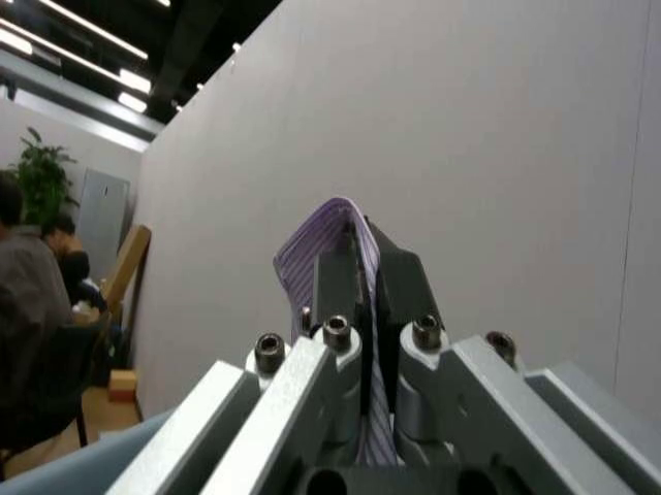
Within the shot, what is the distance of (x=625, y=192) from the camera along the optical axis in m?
0.518

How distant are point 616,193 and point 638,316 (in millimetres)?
146

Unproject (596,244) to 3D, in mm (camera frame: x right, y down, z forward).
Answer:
(433, -5, 538)

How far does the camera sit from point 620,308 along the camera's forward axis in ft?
1.649

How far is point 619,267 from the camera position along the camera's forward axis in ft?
1.677

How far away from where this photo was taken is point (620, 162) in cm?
53.0

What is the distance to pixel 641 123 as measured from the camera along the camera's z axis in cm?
51.7

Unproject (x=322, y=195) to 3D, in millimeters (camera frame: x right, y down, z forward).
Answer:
(-18, -141, 1171)

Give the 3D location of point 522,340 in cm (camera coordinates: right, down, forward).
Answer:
(34.8, 12.3, 59.9)

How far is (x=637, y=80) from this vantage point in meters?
0.530

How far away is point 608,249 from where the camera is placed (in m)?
0.524

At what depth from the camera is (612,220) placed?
52.6cm

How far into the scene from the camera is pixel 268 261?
1412 mm
